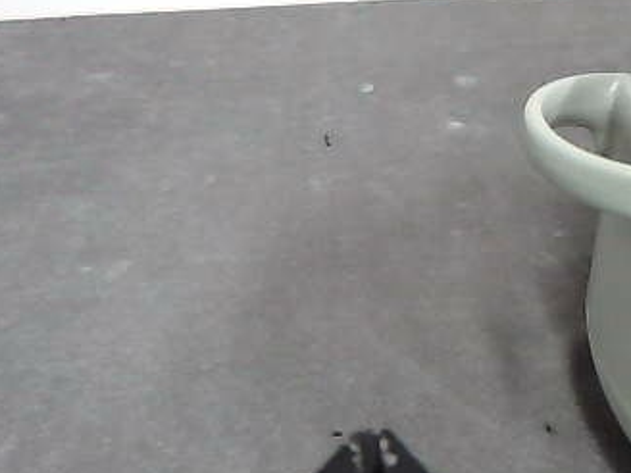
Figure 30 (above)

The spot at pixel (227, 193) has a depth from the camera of 462 mm.
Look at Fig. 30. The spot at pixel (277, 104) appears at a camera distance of 564 mm.
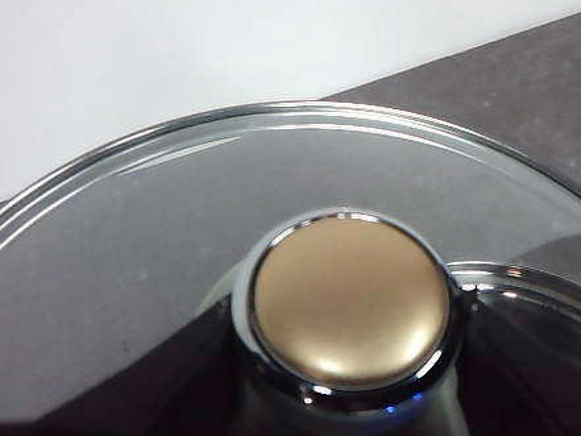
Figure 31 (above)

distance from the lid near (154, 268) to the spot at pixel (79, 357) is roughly 31 mm
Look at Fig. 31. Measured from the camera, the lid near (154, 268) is 183 mm away.
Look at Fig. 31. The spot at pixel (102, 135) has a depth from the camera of 745 mm.
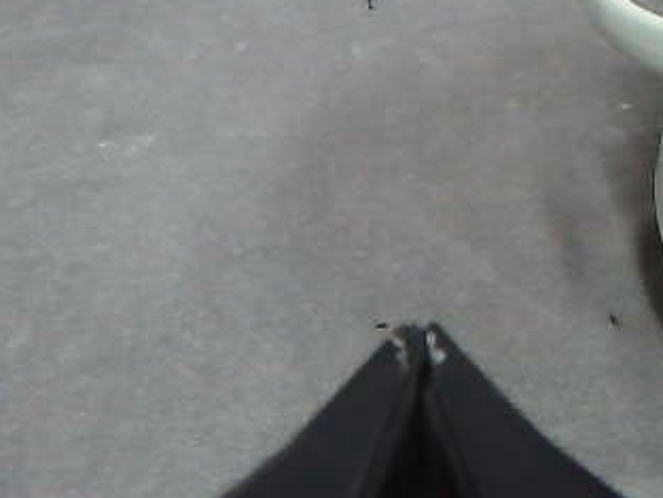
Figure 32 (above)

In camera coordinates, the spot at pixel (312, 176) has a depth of 377 mm.
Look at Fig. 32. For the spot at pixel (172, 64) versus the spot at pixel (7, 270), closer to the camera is the spot at pixel (7, 270).
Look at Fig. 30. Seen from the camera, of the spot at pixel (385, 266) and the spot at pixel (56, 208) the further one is the spot at pixel (56, 208).
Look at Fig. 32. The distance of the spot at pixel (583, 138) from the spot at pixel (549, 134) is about 14 mm.
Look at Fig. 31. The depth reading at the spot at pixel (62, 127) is 725 mm.
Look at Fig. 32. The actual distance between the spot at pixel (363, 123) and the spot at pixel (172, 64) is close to 113 mm.
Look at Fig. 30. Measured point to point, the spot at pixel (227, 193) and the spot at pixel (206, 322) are 115 mm apart.
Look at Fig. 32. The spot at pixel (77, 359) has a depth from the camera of 312 mm.
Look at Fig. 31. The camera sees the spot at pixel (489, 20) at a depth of 816 mm.
